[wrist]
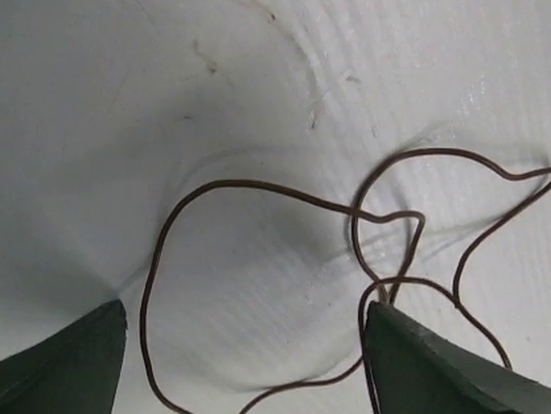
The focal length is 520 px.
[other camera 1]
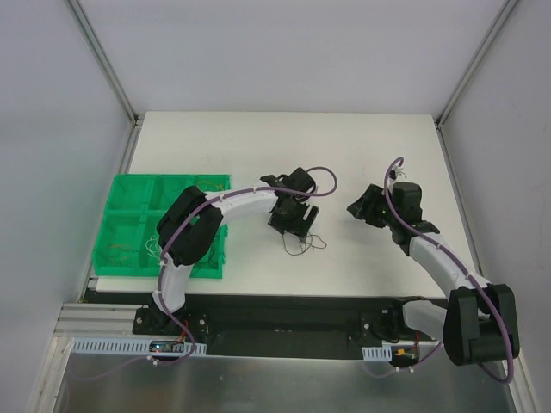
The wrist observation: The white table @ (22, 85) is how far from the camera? 10.6 centimetres
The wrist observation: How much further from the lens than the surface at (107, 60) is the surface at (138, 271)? 3.0 centimetres
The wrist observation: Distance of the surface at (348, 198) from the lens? 14.4 centimetres
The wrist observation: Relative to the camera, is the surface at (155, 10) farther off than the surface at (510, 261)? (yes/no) no
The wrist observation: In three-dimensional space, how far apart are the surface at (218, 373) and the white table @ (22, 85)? 10.7 centimetres
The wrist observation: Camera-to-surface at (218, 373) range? 16.8 centimetres
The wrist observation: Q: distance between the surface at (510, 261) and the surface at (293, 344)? 7.8 centimetres
